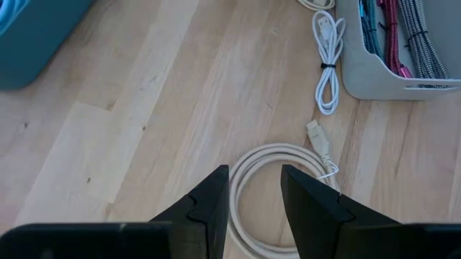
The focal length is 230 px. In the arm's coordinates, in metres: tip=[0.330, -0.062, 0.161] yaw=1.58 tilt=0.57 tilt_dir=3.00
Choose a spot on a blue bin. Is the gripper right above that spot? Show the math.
Blue bin: pixel (39, 21)
Spot straight below the gripper: (228, 178)
Offset right in the picture ≈ -0.203 m
Offset up in the picture ≈ 0.159 m
Picture right, in the arm's axes = (cos(yaw), sin(yaw)) = (cos(1.58), sin(1.58)) = (-0.009, 1.000)
Picture up, in the arm's axes = (-sin(yaw), cos(yaw)) = (-1.000, -0.009)
Move = offset right × picture right + offset up × picture up = -0.203 × (-0.009, 1.000) + 0.159 × (-1.000, -0.009) = (-0.157, -0.204) m
Goal = tip + move = (0.330, -0.062) + (-0.157, -0.204) = (0.173, -0.266) m
Distance to move = √((-0.157)² + (-0.204)²) = 0.257 m
Lined up (within 0.02 m)? 0.257 ≥ 0.02, so no
